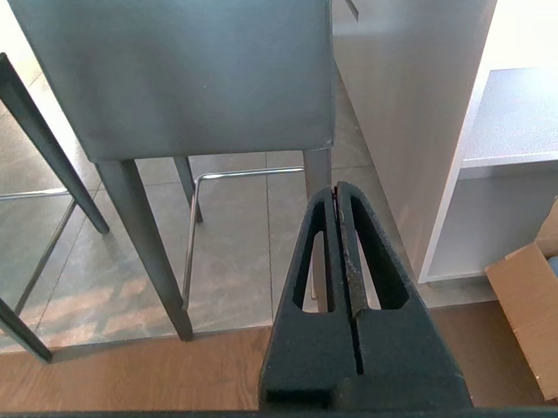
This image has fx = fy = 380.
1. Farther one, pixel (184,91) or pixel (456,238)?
pixel (456,238)
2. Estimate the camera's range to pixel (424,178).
30.1 inches
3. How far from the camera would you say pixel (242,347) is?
35.8 inches
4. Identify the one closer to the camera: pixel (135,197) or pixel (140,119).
pixel (140,119)
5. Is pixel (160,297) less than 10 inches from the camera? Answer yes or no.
no
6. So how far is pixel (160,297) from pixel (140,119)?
16.5 inches
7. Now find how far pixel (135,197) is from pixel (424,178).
21.6 inches
